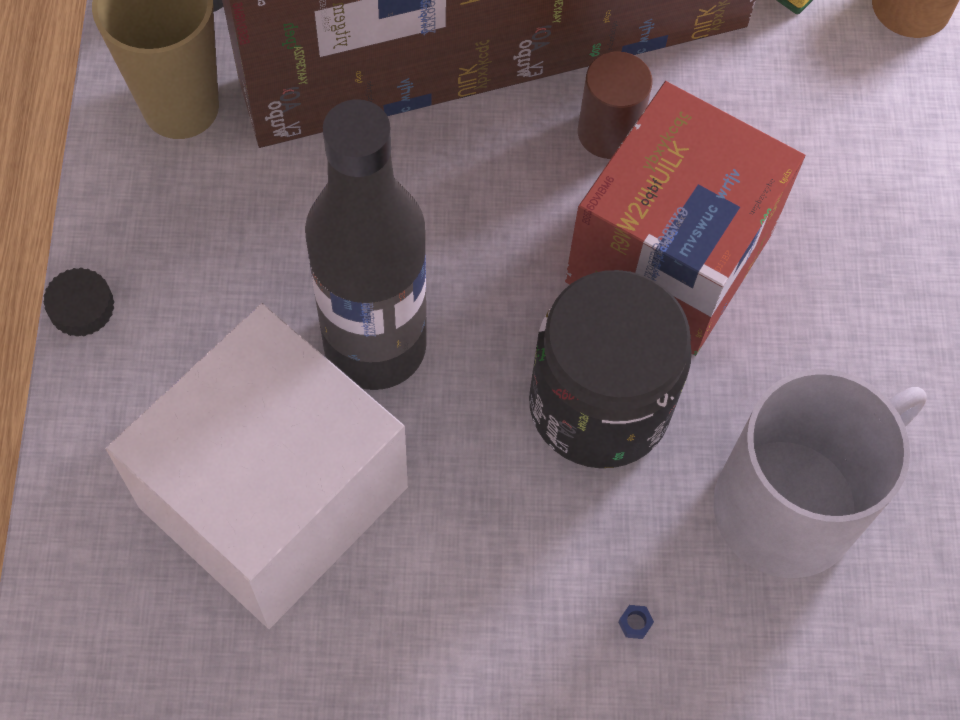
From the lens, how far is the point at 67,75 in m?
1.797

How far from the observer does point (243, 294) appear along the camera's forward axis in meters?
0.899

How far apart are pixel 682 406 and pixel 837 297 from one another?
0.120 meters

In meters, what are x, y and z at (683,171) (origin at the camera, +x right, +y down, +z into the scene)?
(0.111, -0.103, 0.833)

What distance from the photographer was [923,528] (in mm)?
852

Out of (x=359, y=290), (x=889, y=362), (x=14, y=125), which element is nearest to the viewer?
(x=359, y=290)

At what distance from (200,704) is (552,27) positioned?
0.441m

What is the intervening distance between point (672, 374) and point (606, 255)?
0.102 meters

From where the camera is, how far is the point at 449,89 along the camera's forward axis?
3.096ft

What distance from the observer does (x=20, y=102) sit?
1.780 m

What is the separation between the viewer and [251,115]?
0.916 metres

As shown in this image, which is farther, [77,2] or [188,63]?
[77,2]

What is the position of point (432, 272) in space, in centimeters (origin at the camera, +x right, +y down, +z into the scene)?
(-2.8, -5.2, 90.8)

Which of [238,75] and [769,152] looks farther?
[238,75]

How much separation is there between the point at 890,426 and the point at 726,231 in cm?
13.5

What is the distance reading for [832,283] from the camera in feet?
2.993

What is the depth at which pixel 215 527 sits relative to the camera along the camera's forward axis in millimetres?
741

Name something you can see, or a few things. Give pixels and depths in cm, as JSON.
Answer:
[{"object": "cup", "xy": [168, 73], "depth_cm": 86.4}, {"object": "nut", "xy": [640, 612], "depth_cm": 82.2}]
